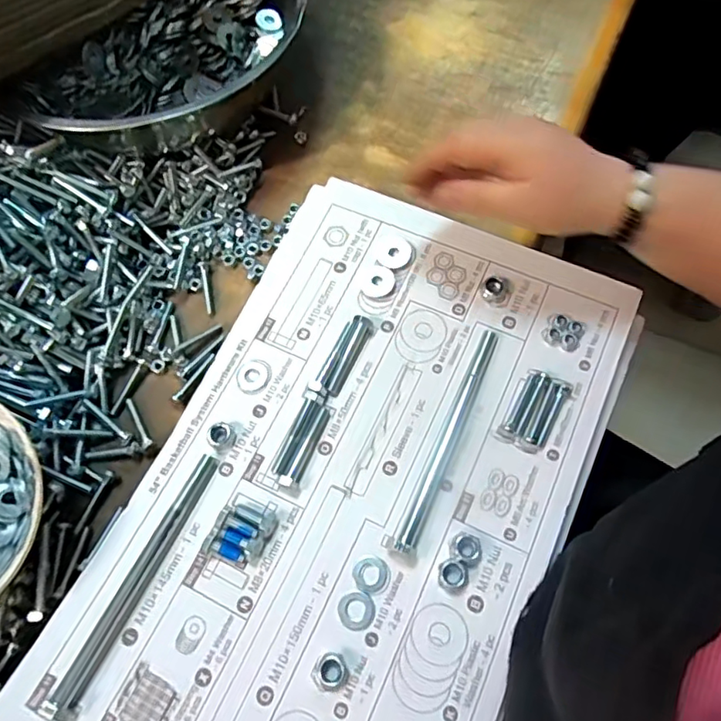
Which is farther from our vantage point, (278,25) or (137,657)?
(278,25)

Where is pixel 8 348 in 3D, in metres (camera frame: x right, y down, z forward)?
(-0.229, -0.008, 0.363)

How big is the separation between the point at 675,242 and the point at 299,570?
0.279 metres

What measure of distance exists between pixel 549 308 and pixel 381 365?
11.9 cm

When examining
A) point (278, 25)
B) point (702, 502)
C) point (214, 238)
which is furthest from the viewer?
point (278, 25)

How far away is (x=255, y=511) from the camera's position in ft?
1.081

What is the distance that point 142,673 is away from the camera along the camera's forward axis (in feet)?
0.988

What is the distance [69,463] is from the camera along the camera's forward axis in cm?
36.6

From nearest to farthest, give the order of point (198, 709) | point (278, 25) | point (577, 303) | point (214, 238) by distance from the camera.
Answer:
point (198, 709), point (577, 303), point (214, 238), point (278, 25)

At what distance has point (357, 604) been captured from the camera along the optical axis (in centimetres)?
31.1

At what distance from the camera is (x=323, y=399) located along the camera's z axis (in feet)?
1.152

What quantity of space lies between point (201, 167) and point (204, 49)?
4.60 inches

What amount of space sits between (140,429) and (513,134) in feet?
0.970

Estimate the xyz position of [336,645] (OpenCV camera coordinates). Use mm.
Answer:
(-13, 155, 303)

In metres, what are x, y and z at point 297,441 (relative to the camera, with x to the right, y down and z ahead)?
(-0.039, 0.050, 0.344)

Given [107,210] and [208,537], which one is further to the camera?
[107,210]

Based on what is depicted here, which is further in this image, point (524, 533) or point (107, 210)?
point (107, 210)

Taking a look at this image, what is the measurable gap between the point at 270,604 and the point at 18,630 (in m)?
0.151

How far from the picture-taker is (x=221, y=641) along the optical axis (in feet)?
1.005

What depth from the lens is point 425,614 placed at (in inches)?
12.09

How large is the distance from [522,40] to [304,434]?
0.415 m

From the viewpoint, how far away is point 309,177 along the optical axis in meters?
0.457

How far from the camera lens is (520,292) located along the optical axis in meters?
0.377
